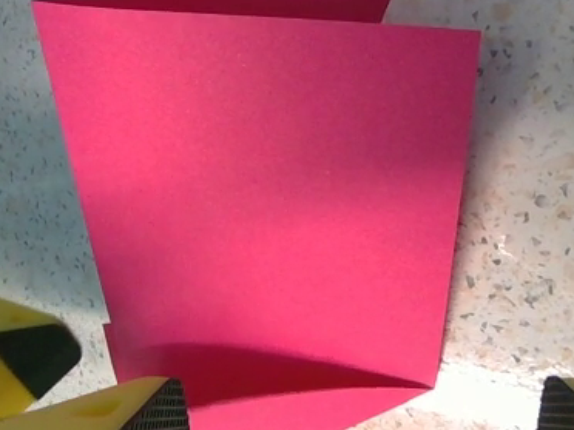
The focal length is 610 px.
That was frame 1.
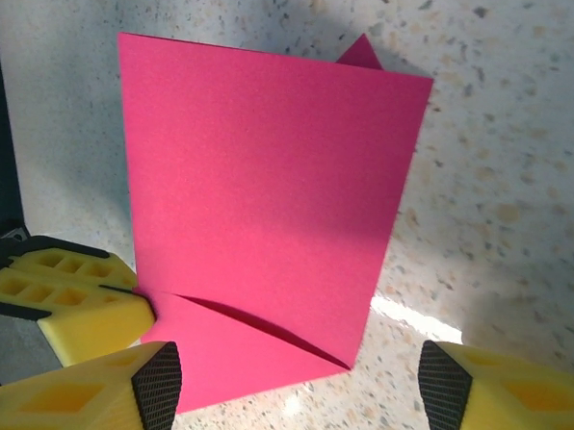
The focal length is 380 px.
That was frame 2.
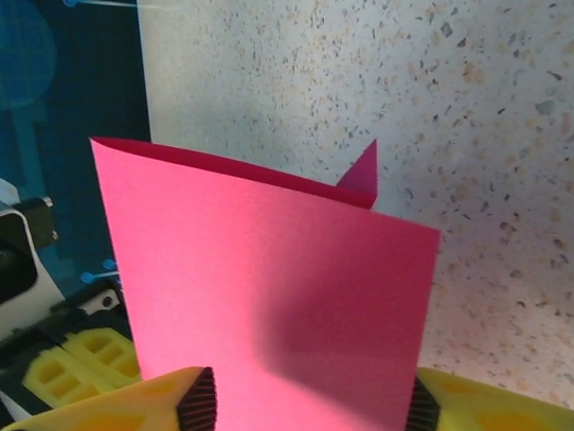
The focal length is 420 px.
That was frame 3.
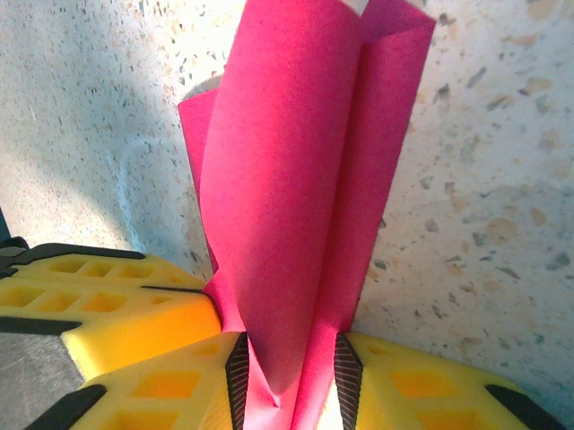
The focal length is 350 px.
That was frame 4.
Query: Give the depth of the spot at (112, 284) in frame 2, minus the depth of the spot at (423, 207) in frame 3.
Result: 1.0 in
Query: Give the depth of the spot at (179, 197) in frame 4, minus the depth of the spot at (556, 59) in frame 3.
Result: 1.4 in
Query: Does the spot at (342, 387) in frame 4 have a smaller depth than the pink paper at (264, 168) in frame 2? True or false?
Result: true
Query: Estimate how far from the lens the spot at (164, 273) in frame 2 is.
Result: 6.0 in
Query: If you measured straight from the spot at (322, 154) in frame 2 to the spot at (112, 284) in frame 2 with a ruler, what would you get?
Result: 4.4 in
